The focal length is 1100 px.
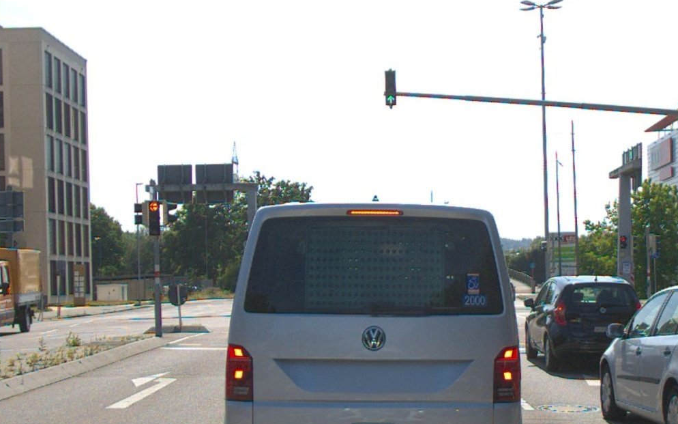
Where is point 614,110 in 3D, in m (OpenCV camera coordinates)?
(6.87, -2.42, 27.26)

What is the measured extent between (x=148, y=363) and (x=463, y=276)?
14049mm

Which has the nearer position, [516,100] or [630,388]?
[630,388]

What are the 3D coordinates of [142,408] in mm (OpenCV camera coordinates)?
(-2306, 2207, 13056)

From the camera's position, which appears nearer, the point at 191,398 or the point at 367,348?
the point at 367,348

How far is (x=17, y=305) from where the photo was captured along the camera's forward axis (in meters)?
34.8

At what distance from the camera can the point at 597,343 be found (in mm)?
17379

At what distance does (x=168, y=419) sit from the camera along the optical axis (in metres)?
12.1

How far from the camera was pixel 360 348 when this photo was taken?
638 centimetres

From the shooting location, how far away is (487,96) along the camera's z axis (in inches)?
1076

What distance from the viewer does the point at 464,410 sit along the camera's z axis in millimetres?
6379

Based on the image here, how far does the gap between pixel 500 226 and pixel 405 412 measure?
3.99ft

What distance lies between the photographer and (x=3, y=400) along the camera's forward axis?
1389 cm

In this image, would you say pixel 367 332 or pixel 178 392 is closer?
pixel 367 332

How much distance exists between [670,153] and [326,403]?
22730 millimetres

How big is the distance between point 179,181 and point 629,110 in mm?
30718

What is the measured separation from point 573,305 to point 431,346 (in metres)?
11.7

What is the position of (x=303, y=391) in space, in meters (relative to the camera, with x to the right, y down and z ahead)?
(-0.21, 1.00, 6.41)

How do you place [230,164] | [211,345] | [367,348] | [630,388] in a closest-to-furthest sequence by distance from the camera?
[367,348]
[630,388]
[211,345]
[230,164]

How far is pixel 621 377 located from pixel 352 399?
5.80 m

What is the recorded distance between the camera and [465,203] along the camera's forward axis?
260 inches

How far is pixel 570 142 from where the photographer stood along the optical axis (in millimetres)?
74518

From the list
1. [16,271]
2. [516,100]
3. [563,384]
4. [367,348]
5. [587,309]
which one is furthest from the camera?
[16,271]
